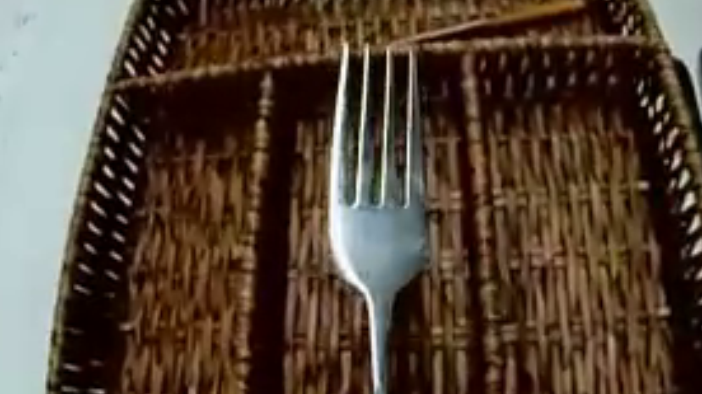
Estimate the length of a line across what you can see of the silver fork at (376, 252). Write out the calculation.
Actual size ≈ 2.3 cm
Opposite edges: (334, 252), (426, 252)
Size in pixels = 426 - 334 = 92 px
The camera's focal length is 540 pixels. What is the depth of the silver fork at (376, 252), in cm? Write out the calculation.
Depth = focal length × actual size / size in pixels = 540 × 2.3 / 92 = 13.5 cm
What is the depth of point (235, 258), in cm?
23.5
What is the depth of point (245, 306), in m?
0.18
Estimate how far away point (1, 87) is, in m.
0.33
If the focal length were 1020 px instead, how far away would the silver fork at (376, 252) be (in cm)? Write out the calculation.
Depth = focal length × actual size / size in pixels = 1020 × 2.3 / 92 = 25.5 cm
